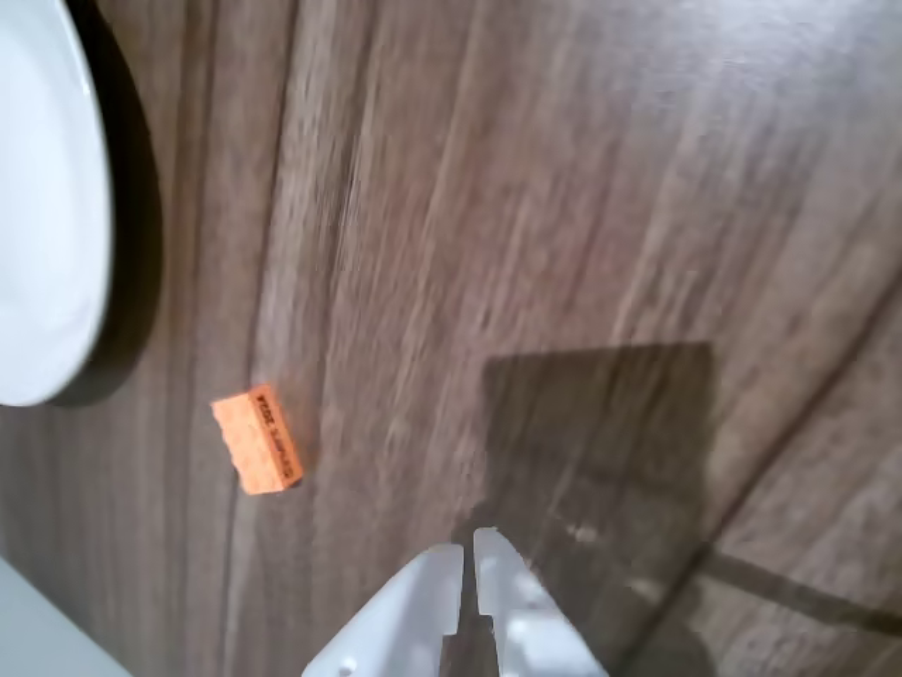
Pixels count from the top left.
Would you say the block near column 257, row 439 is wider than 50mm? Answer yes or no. No.
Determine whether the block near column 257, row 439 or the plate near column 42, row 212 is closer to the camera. The block is in front.
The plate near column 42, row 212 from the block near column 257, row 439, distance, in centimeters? It comes to 13.4cm.
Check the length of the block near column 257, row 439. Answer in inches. Around 1.4in long.
